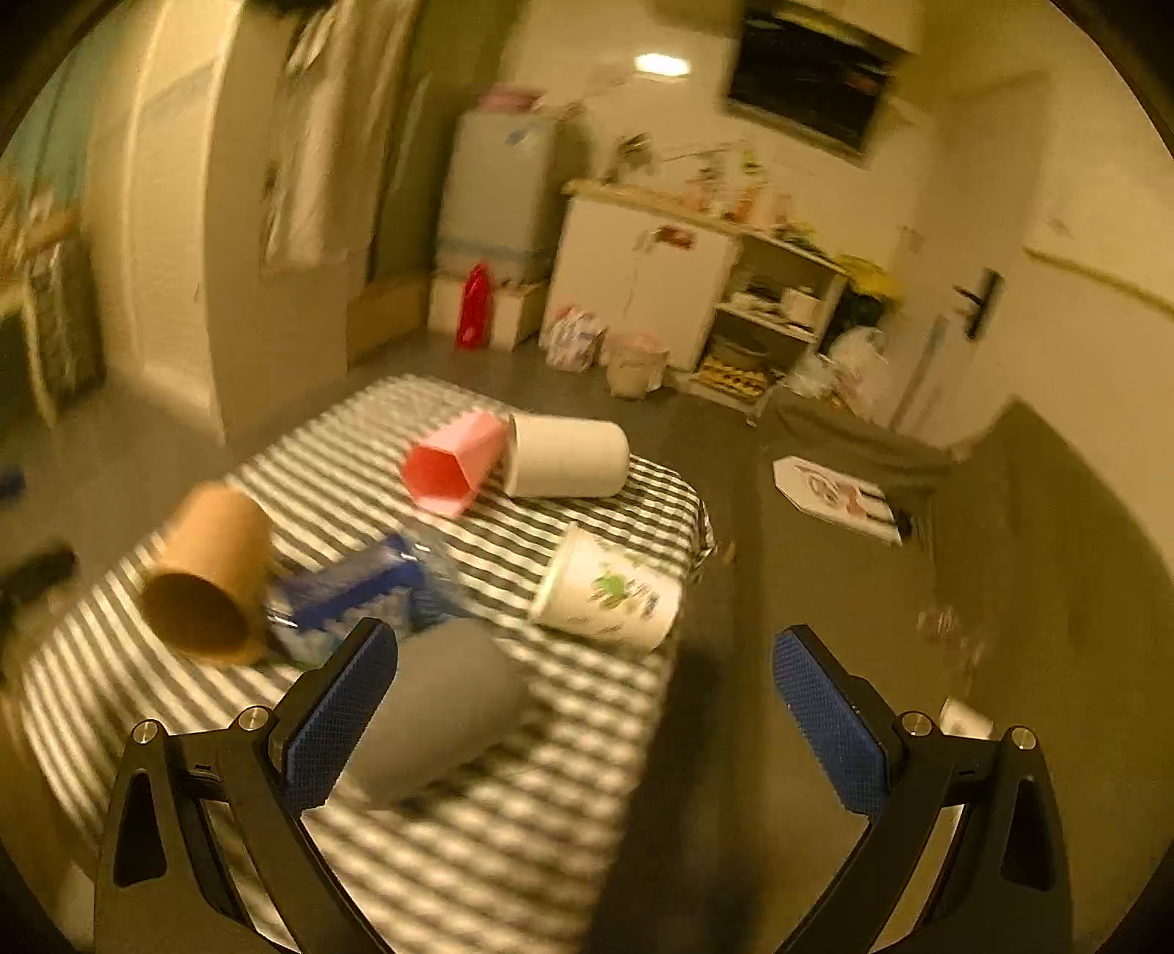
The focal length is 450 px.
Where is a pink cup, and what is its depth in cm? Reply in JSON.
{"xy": [446, 468], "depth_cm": 35.4}
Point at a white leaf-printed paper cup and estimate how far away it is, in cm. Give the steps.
Position in the image: (596, 591)
Edge pixels: (591, 637), (630, 552)
Size in the image = √((630 - 591)² + (637 - 552)²) = 94 px
Actual size ≈ 5.9 cm
Distance from the camera = focal length × actual size / size in the image = 450 × 5.9 / 94 = 28.2 cm
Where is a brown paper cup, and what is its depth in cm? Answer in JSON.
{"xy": [226, 571], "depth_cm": 18.4}
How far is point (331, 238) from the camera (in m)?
1.084
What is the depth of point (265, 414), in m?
1.195
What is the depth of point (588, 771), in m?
0.222
